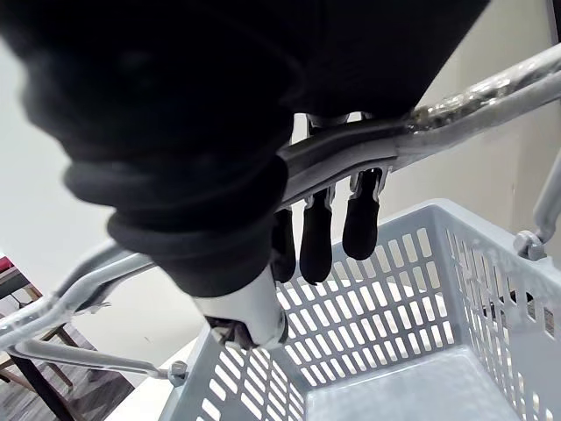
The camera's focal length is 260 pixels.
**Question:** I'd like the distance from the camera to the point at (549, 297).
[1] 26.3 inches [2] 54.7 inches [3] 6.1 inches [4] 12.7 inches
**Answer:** 3

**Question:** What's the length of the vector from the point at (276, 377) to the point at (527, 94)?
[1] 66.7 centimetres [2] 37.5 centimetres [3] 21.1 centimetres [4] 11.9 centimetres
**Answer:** 2

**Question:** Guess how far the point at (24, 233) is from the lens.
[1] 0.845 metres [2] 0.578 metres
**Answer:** 2

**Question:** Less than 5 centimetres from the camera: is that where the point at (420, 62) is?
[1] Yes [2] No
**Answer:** 2

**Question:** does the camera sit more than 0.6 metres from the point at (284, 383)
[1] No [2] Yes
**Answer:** 1

